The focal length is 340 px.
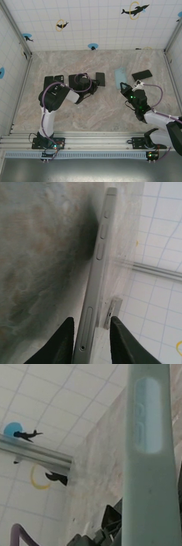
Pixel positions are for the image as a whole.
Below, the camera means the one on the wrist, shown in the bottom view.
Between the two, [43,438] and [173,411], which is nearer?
[173,411]

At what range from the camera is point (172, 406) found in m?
0.45

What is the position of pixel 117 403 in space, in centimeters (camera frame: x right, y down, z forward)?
(5.5, -10.5, 69.8)

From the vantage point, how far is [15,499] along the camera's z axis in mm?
900

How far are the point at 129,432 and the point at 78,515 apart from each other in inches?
25.58

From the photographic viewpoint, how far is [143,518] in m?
0.07

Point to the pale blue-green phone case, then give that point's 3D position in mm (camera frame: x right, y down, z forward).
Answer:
(149,400), at (14, -13, 79)

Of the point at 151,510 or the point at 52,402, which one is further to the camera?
the point at 52,402

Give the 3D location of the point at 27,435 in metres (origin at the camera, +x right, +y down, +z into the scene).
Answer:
(-0.160, -0.053, 0.918)

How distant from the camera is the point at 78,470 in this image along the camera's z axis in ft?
2.71

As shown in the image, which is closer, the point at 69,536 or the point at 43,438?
the point at 69,536

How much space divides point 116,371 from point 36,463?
15.46 inches

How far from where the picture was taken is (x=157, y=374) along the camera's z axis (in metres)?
0.08

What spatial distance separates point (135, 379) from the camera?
8.4cm

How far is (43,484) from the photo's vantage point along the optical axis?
94.6cm

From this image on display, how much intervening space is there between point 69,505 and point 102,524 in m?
0.45

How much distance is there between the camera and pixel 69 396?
2.501 feet

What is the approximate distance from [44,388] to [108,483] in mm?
280
